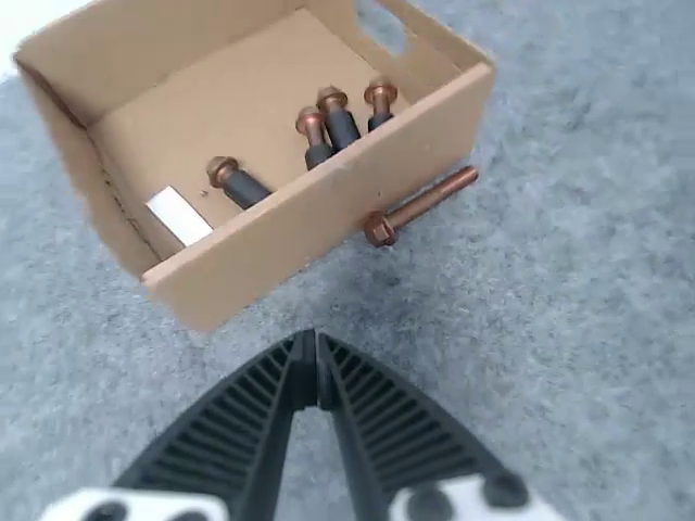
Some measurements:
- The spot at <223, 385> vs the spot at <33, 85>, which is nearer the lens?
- the spot at <223, 385>
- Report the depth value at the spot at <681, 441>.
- 217 mm
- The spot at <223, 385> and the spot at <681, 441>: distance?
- 214 mm
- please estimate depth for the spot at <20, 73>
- 271 mm
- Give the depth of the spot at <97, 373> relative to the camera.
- 252 mm
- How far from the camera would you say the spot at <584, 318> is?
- 245 mm
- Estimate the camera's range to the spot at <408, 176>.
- 263 mm
